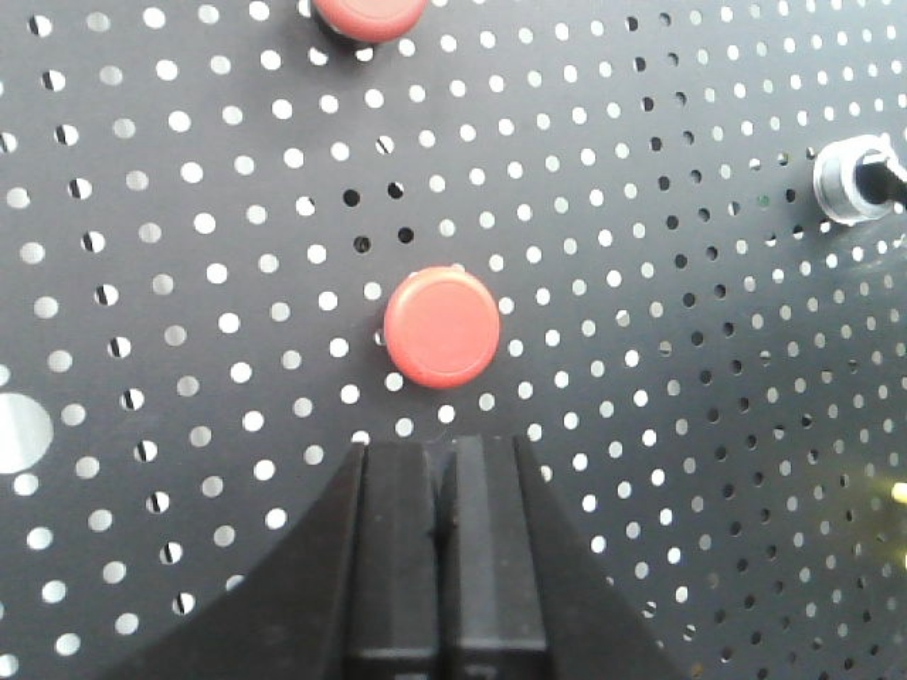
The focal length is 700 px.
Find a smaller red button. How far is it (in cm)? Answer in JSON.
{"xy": [442, 330], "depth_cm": 22.0}
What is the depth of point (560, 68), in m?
0.26
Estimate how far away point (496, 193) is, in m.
0.25
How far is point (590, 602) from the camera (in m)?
0.07
